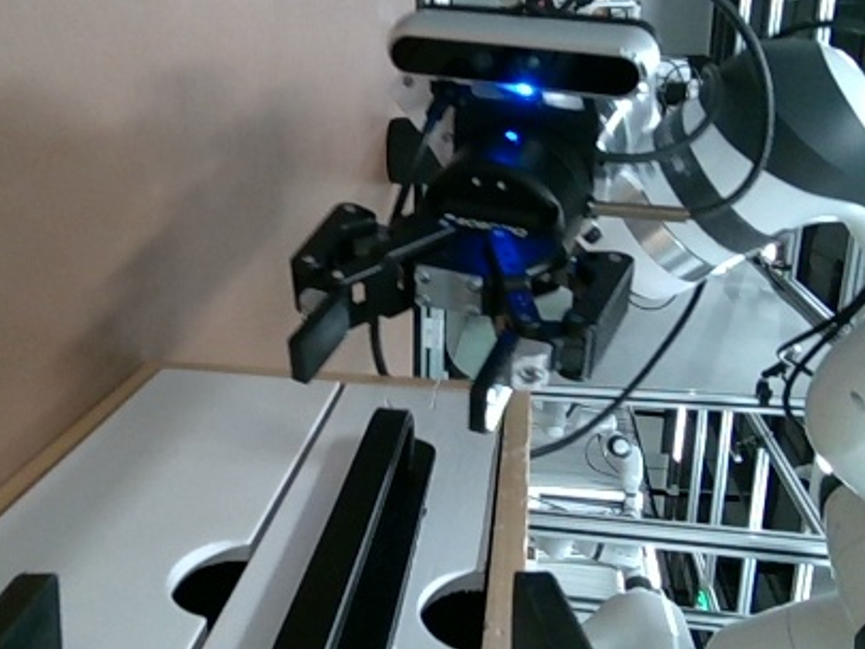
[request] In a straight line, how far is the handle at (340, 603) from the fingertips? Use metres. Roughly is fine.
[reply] About 0.08 m from the handle at (340, 603).
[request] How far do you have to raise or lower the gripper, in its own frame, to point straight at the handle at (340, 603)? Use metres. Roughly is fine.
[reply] Move the gripper 0.04 m down.
